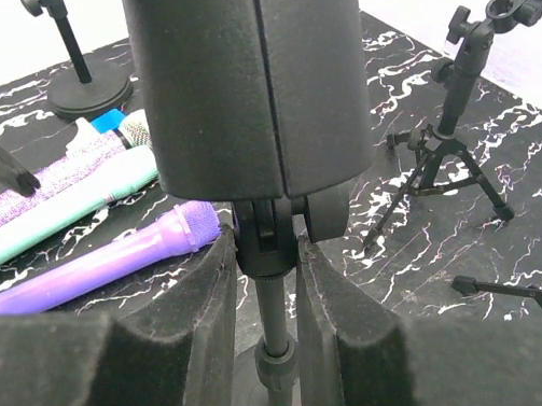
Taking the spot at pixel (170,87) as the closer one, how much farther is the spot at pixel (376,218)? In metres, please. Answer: 0.354
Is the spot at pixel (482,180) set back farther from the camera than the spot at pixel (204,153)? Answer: yes
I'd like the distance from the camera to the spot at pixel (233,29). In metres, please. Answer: 0.087
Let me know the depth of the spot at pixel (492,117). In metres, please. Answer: 0.538
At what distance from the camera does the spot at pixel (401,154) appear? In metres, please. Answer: 0.505
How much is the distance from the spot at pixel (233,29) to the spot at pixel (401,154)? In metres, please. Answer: 0.449
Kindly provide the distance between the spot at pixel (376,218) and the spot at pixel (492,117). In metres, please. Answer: 0.233
